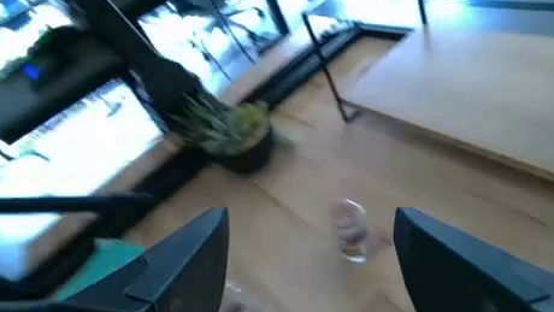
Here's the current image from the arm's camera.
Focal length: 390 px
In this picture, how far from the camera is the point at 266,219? I'd estimate 50.4 cm.
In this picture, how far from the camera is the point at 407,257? I'd estimate 9.6 cm.
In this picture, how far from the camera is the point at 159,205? I'd estimate 62.1 cm.
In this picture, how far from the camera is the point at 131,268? I'd estimate 6.9 cm.
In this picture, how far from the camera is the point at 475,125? I'd estimate 42.0 cm.
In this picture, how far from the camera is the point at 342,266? I'd estimate 41.2 cm.
